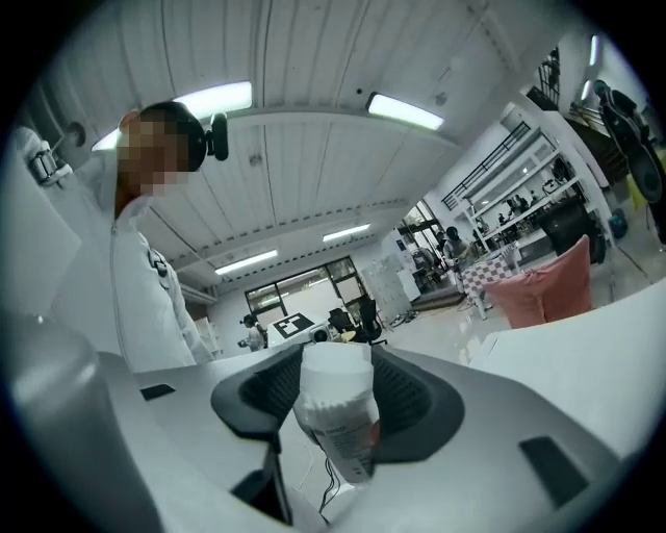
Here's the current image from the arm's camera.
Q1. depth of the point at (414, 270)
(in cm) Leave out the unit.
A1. 530.6

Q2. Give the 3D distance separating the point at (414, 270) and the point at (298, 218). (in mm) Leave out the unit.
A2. 4363

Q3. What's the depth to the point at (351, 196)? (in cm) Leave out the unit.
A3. 299.0

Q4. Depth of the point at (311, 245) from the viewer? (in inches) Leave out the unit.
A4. 171.3

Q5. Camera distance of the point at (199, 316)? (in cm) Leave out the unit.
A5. 334.1

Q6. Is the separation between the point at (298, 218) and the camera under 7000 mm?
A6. yes

